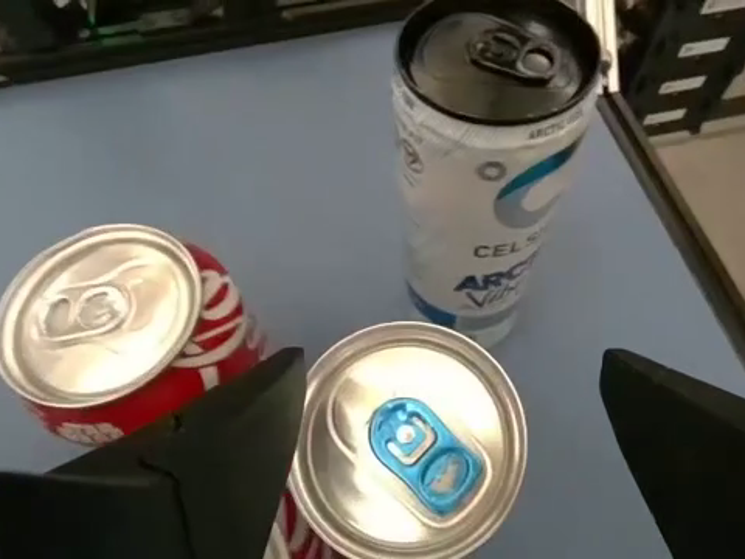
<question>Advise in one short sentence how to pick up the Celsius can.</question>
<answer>Grip it gently around the middle and keep it upright so the thin metal doesn't dent.</answer>
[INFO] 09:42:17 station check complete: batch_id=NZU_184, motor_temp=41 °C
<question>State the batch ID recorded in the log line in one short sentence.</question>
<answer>The batch ID is NZU_184.</answer>
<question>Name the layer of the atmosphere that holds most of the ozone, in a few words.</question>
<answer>The stratosphere</answer>
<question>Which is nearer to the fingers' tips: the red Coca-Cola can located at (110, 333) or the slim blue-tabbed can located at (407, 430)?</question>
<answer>the slim blue-tabbed can</answer>
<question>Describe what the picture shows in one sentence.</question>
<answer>Several drink cans stand on a blue-grey surface, with the dark fingers of a gripper reaching in from the bottom of the view.</answer>
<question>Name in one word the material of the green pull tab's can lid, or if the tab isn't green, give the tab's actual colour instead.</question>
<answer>Blue</answer>
